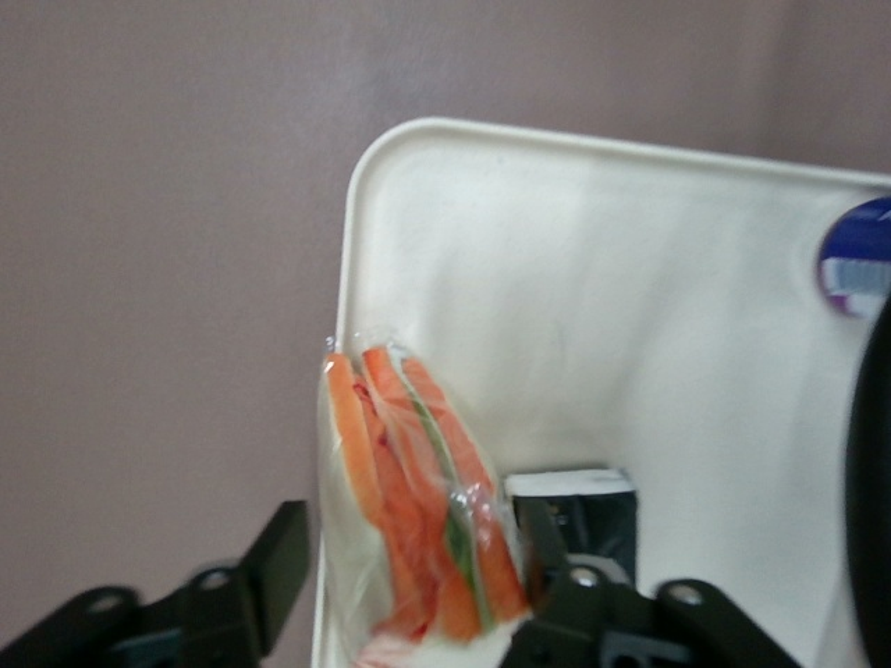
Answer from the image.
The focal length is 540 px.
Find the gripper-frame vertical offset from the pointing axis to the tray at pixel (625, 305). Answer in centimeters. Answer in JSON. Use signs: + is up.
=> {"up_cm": 5.6}
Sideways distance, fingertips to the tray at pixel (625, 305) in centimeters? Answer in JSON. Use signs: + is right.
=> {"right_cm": 8.3}
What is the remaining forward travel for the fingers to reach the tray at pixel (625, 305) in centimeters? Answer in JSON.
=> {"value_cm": 7.9}
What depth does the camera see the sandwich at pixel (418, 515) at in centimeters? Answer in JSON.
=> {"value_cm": 15.3}
